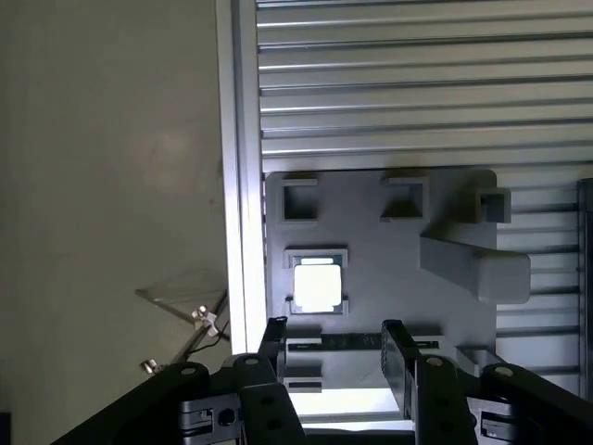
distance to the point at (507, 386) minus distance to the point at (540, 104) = -238 millimeters
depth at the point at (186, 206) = 1201 millimeters
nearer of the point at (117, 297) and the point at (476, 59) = the point at (476, 59)
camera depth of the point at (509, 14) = 329 millimeters
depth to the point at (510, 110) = 336 millimeters
